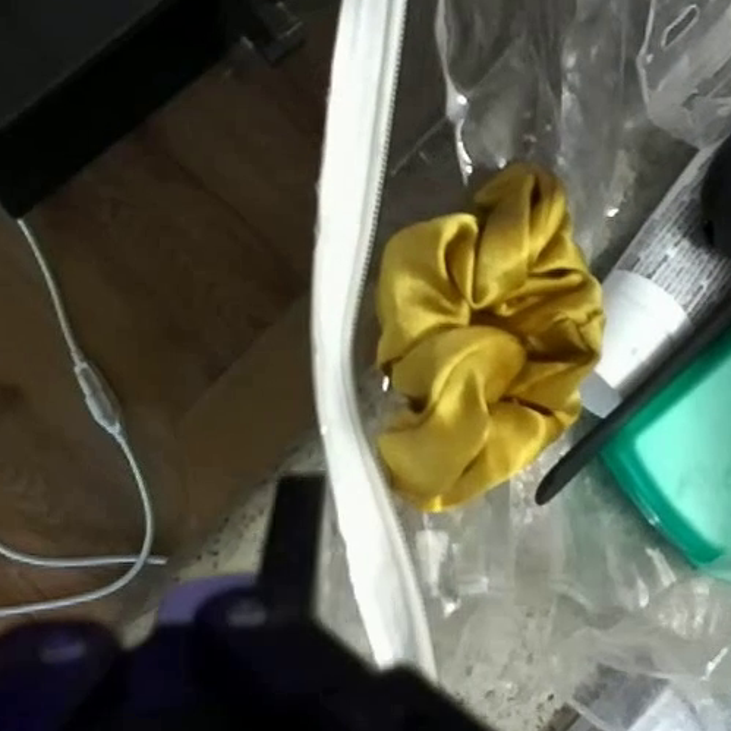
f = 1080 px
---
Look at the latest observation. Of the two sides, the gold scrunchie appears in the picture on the right.
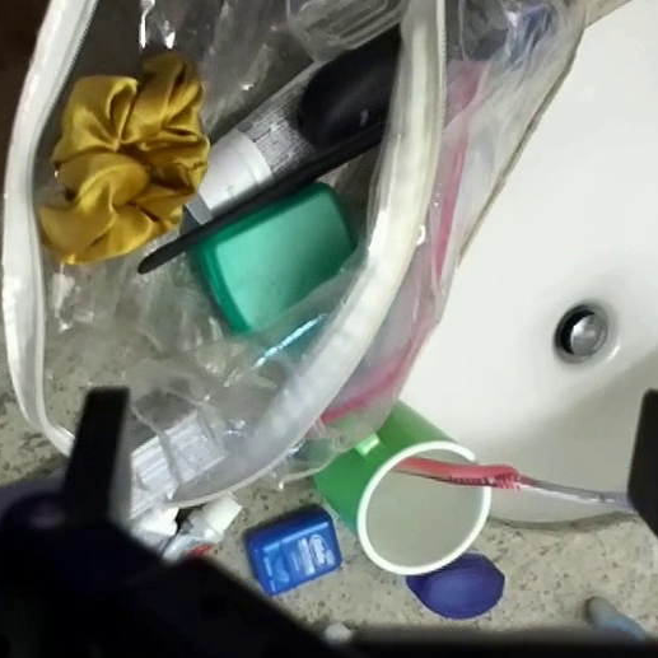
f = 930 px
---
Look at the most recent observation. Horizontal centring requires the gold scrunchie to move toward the right.
